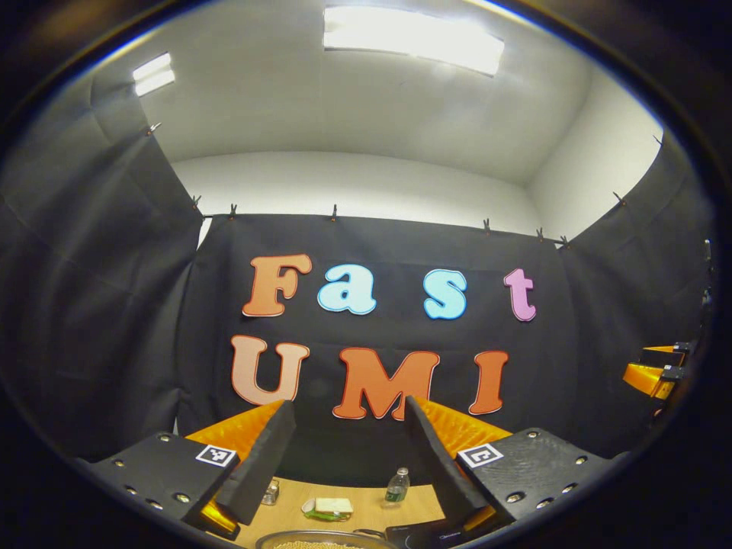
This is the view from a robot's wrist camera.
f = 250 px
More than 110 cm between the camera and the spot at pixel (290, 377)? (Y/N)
N

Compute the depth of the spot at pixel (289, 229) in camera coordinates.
93.7 cm

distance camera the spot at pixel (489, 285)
84.7 cm

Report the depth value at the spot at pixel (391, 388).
69.5 cm

